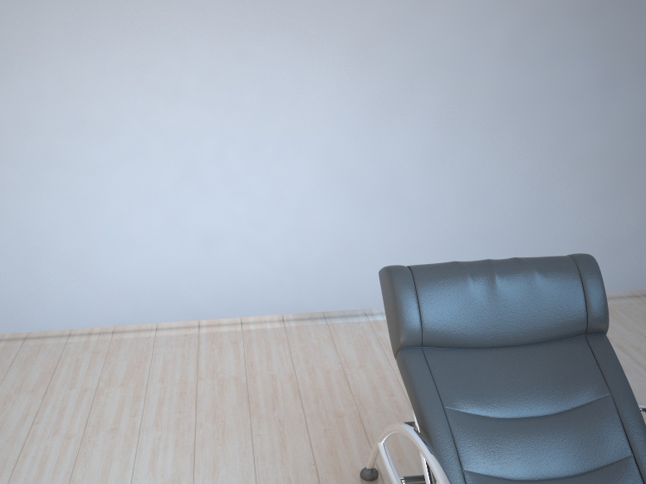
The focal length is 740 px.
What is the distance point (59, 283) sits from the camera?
161 inches

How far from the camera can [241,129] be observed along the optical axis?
3.98 metres

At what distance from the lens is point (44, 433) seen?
3247 mm

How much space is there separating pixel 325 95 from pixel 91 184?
1357mm

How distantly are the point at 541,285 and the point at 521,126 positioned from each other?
6.27 ft

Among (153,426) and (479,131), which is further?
(479,131)

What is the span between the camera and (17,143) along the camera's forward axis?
383 centimetres

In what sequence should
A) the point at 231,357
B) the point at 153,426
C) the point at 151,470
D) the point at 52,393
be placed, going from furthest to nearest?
1. the point at 231,357
2. the point at 52,393
3. the point at 153,426
4. the point at 151,470

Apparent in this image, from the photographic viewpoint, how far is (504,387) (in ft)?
7.75

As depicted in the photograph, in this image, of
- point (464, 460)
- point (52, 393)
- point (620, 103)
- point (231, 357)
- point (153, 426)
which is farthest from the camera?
point (620, 103)

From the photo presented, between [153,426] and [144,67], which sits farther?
[144,67]

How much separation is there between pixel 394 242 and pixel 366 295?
363 millimetres

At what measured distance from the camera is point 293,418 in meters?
3.36

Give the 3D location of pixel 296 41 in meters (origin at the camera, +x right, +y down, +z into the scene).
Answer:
(-0.14, -1.05, 3.87)

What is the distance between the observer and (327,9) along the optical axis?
3.85 metres

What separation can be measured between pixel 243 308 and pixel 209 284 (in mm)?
251

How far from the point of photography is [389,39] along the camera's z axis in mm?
3940

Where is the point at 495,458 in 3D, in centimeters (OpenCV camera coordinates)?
(51, 64, 219)

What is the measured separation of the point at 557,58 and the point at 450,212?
3.32 feet

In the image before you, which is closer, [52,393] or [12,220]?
[52,393]

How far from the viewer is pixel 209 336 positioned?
4.17 meters

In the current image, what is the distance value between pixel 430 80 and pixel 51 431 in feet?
8.61

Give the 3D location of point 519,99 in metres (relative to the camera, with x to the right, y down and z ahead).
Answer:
(1.08, -0.79, 4.15)
